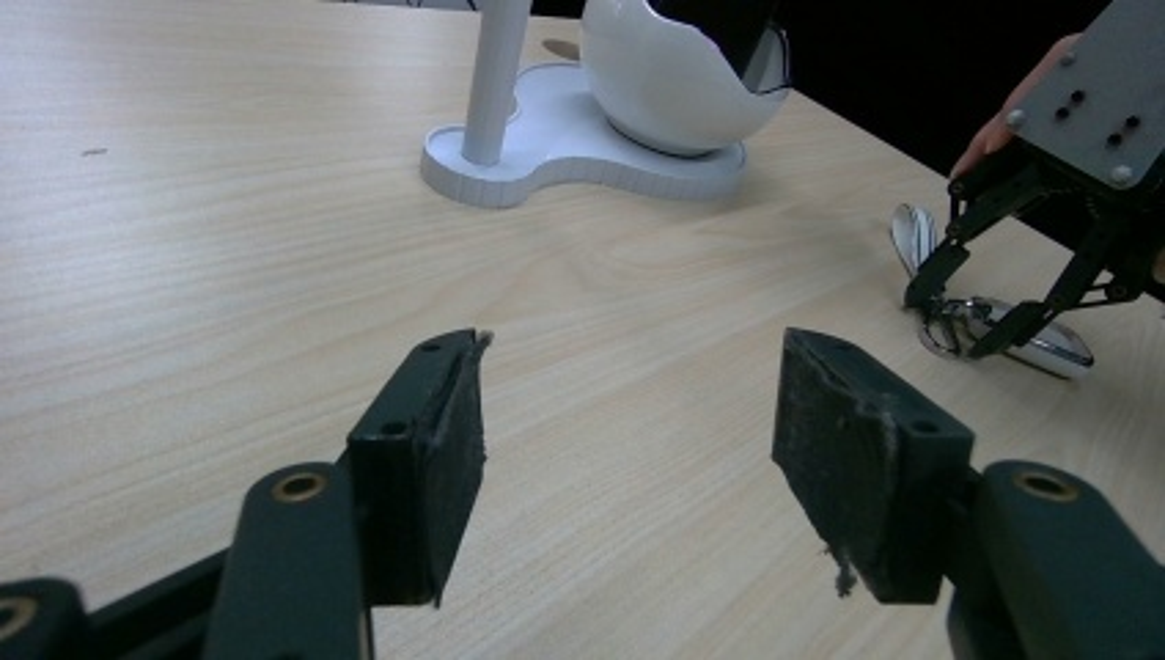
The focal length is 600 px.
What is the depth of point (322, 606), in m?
0.05
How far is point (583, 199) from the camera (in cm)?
33.6
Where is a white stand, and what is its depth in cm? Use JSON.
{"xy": [548, 144], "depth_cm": 34.2}
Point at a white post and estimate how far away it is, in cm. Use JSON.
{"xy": [487, 97], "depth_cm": 28.6}
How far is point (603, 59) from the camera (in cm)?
34.3
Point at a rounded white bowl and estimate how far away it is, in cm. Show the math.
Pixel: (677, 103)
Opposite edges: (581, 59), (779, 106)
Span in the image = sqrt((779 - 581)^2 + (106 - 59)^2) = 204 px
Actual span ≈ 12.0 cm
Depth = focal length * actual span / span in the image = 600 * 12.0 / 204 = 35.3 cm
